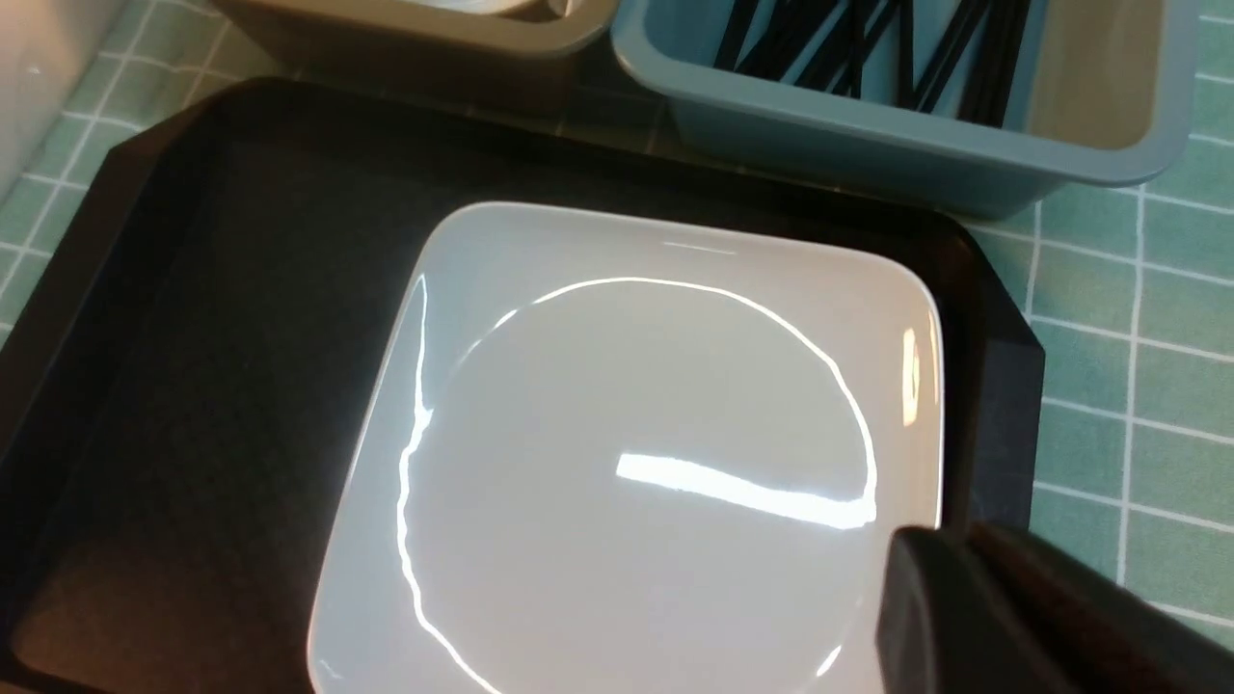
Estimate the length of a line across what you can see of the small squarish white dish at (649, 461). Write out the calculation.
Physical span: about 24.6 cm
Edges: (358, 448), (941, 448)
Span in pixels = 941 - 358 = 583 px
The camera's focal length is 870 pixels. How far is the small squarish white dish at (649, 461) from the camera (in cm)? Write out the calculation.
Distance from the camera = focal length * physical span / span in pixels = 870 * 24.6 / 583 = 36.7 cm
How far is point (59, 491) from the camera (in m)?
0.38
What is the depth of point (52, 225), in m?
0.43
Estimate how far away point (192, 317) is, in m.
0.41
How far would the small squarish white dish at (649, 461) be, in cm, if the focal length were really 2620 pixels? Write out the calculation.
Distance from the camera = focal length * physical span / span in pixels = 2620 * 24.6 / 583 = 110.6 cm
